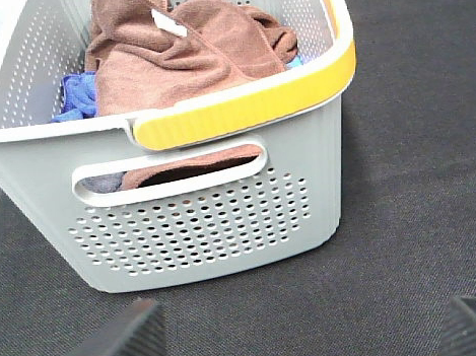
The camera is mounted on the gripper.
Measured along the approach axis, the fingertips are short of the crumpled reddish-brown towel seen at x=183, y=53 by 40.6cm.
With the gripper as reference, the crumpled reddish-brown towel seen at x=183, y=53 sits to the left.
